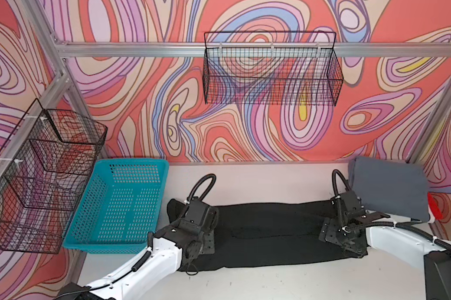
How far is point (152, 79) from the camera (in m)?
1.02
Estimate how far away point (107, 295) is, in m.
0.46
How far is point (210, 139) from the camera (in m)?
1.21
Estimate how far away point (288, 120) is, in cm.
115.3
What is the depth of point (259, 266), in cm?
95.9
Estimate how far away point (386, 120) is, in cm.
115.5
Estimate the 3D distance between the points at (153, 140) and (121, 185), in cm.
20.7
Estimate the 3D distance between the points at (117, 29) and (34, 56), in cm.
23.2
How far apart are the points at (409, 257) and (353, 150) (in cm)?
75.3
